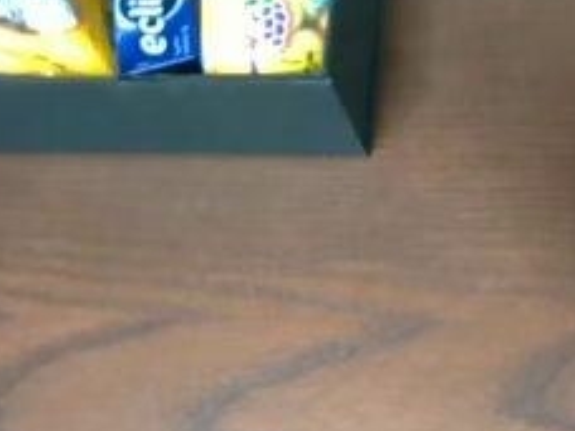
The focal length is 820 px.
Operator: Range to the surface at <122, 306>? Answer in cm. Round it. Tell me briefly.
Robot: The depth is 39 centimeters.
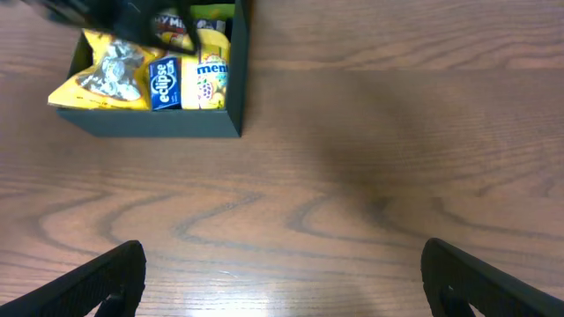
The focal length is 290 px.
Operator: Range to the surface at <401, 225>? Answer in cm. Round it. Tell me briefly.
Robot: The depth is 33 centimeters.
